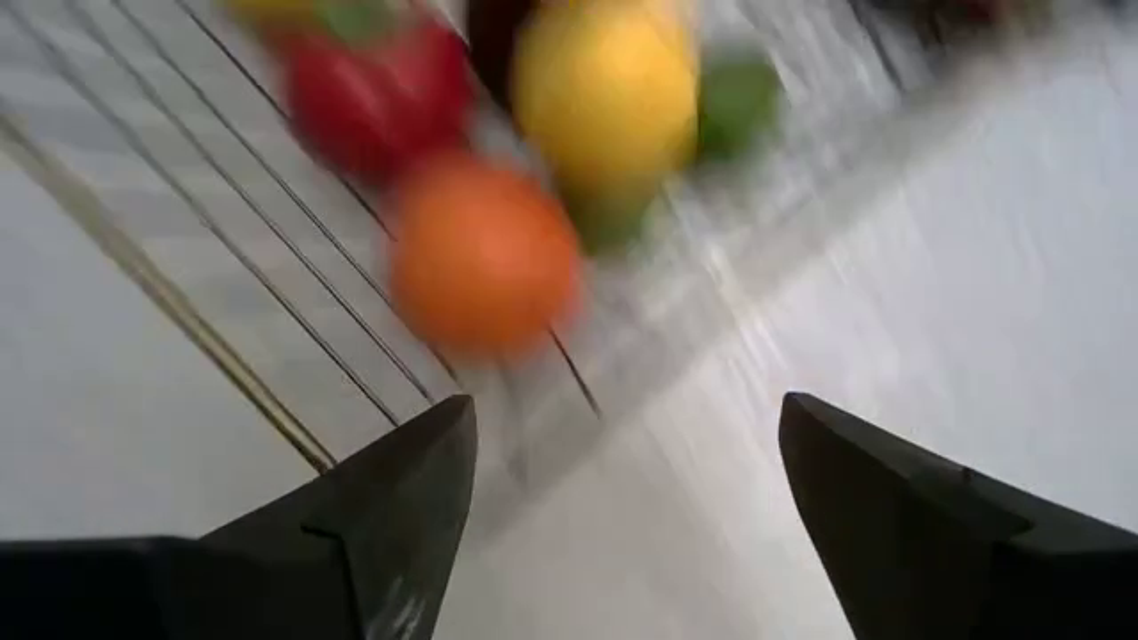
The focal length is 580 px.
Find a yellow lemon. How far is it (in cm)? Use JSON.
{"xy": [607, 73], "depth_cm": 17.7}
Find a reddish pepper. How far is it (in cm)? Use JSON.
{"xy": [381, 91], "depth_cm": 19.9}
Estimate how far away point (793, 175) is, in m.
0.264
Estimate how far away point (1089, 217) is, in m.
0.266
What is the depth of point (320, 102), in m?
0.202
